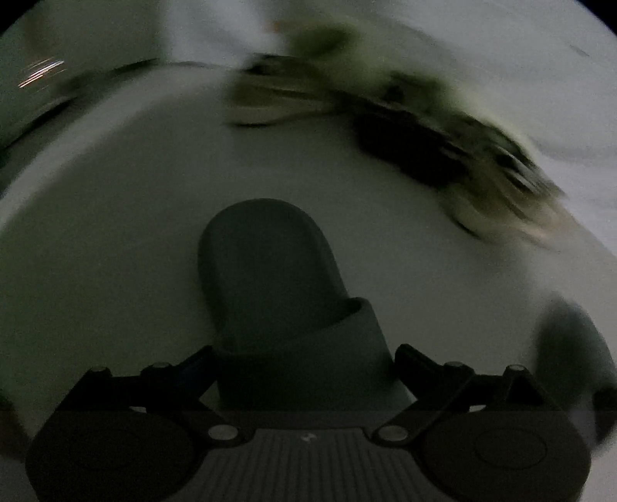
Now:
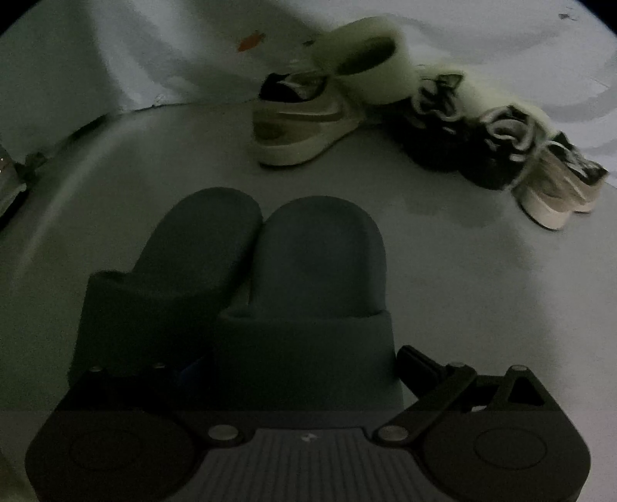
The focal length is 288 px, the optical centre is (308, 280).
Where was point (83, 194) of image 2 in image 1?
[104, 122]
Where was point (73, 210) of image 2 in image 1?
[92, 132]
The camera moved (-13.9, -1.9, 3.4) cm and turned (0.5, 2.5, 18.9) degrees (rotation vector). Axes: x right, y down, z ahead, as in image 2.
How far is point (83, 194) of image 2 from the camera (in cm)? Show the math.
In image 1: (104, 122)
Lens distortion: too large to triangulate
Depth by eye ≈ 35.8 cm
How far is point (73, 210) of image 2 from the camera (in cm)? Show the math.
In image 1: (92, 132)
Lens distortion: too large to triangulate
Depth by eye ≈ 33.6 cm
